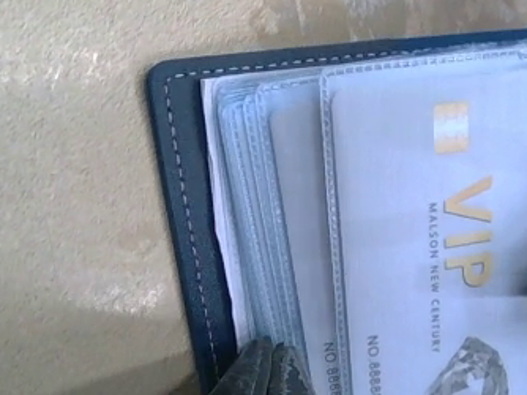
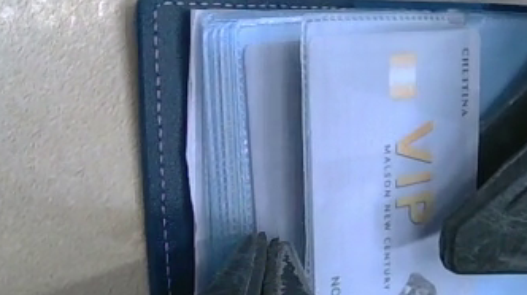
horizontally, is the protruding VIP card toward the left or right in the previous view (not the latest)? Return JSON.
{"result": "right"}

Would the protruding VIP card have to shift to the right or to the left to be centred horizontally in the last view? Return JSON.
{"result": "left"}

